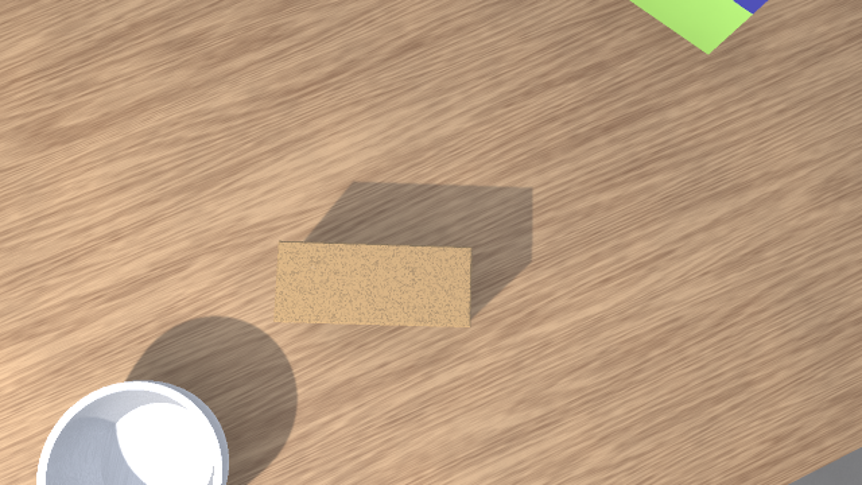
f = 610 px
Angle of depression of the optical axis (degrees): 82
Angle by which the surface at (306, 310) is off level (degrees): 0
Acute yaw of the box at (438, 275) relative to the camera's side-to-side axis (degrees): 2
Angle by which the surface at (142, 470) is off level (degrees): 0
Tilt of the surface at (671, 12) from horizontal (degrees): 90
